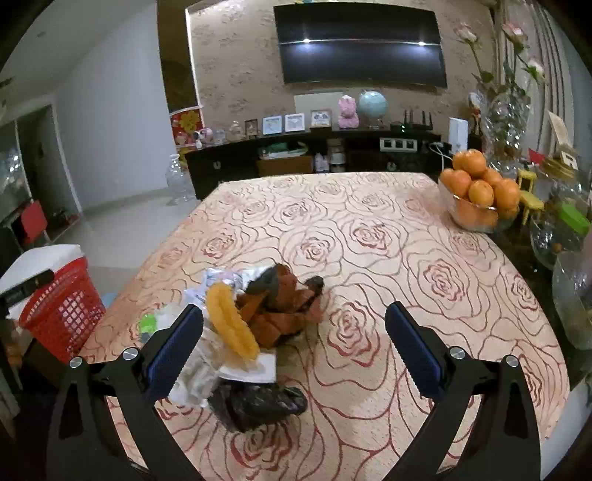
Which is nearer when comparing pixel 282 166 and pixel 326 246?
pixel 326 246

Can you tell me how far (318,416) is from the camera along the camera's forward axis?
0.484ft

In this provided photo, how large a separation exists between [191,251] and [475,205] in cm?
49.0

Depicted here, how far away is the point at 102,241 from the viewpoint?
1.49 meters

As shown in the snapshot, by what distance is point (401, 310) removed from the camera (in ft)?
0.32

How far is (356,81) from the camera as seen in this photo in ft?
4.33

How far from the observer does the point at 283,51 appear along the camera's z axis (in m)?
1.16

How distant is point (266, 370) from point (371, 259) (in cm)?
21.3

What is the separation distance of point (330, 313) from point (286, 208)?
0.28 meters

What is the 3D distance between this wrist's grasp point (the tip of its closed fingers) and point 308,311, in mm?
89

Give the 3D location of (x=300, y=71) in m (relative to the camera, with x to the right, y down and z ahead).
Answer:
(0.048, -1.184, 1.244)

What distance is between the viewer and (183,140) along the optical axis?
171.9 centimetres

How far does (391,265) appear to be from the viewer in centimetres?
29.1

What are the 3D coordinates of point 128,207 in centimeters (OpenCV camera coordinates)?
(-185.0, -40.6, 205.5)

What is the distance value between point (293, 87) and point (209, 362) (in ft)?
5.89

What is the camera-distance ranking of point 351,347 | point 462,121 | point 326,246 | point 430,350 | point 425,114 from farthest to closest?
point 425,114
point 462,121
point 326,246
point 351,347
point 430,350

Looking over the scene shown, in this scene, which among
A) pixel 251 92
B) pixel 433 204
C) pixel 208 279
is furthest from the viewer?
pixel 251 92

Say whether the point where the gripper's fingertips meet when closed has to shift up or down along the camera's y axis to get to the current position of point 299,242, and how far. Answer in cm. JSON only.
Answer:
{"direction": "up", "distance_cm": 3.8}

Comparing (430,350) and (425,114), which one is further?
(425,114)

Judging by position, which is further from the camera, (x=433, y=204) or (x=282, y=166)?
(x=282, y=166)

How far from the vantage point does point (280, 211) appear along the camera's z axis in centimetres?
47.1

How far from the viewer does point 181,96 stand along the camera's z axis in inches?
58.69

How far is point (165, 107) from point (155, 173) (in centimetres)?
70.9

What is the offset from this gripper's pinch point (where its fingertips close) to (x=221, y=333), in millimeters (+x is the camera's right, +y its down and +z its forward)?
(-57, 32, 31)

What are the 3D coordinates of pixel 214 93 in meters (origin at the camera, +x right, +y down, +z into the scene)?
(-0.647, -1.232, 1.494)

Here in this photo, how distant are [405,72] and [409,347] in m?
1.80

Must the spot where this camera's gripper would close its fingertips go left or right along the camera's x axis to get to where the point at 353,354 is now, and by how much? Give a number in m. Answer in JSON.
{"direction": "right", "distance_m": 0.056}
